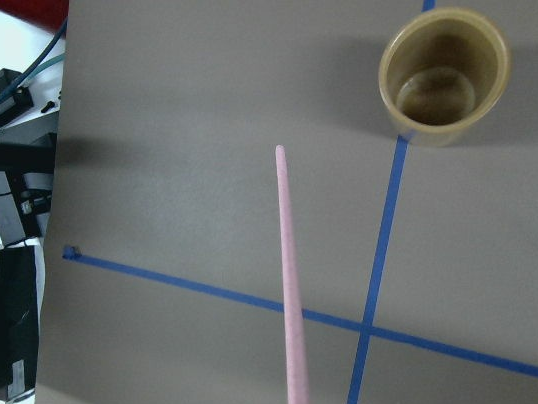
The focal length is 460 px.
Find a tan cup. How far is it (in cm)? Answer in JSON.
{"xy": [444, 69], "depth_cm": 41.7}
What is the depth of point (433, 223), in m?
0.43
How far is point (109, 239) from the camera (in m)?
0.55
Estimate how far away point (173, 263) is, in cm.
52.4
